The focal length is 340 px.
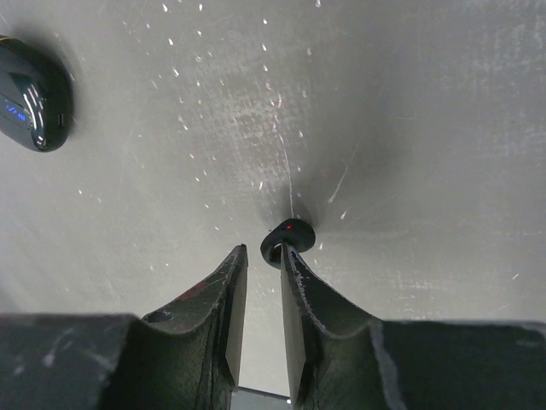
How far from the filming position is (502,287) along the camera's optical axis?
13.5 cm

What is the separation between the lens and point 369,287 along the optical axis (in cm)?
16.3

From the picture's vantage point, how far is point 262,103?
133mm

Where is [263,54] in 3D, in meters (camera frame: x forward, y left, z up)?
(0.123, 0.004, 0.057)

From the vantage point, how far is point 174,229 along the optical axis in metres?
0.197

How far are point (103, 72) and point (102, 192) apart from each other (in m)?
0.078

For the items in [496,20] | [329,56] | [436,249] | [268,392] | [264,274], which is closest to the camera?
[496,20]

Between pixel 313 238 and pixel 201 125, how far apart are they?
0.072 m

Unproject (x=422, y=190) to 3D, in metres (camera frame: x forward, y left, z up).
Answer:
(0.127, -0.057, 0.007)

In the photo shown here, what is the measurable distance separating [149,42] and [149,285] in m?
0.169

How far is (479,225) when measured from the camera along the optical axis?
0.125 metres

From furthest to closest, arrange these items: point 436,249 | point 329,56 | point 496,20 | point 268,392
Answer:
point 268,392 → point 436,249 → point 329,56 → point 496,20

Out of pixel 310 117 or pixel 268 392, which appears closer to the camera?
pixel 310 117

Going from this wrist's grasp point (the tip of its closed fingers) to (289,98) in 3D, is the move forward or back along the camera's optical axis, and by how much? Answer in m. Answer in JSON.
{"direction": "back", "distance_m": 0.021}

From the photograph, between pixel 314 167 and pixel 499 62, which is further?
pixel 314 167

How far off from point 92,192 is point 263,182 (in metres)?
0.123

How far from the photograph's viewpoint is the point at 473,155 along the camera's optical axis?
0.114 m

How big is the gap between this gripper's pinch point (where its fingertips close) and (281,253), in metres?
0.012

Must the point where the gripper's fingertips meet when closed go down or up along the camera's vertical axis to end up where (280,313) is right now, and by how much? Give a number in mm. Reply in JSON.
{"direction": "down", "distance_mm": 44}

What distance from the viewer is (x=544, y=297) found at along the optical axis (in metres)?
0.131

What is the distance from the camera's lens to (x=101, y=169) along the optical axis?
0.637ft

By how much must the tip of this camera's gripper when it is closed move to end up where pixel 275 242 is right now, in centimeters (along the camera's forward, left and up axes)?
(0.2, -0.5, 0.5)

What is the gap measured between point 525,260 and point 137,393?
5.62 inches

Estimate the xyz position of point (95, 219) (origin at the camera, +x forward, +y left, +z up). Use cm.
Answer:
(22.5, 12.1, -0.8)

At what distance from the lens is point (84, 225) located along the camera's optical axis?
0.234m

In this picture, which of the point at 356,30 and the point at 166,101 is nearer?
the point at 356,30

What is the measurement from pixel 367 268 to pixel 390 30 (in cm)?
10.0
